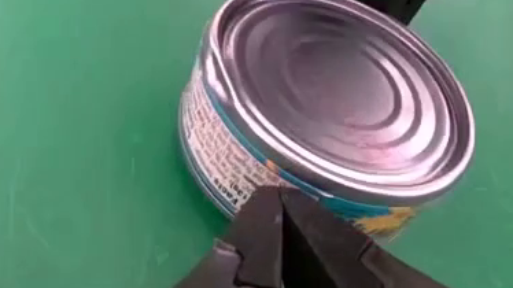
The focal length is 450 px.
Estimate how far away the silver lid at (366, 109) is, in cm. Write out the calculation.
Actual size: about 7.6 cm
Endpoints: (207, 30), (468, 160)
Size in the image = sqrt((468 - 207)^2 + (160 - 30)^2) = 292 px
Distance = focal length * actual size / size in the image = 450 * 7.6 / 292 = 11.7 cm
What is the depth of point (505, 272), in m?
0.151
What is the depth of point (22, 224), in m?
0.127
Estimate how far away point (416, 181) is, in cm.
10.8
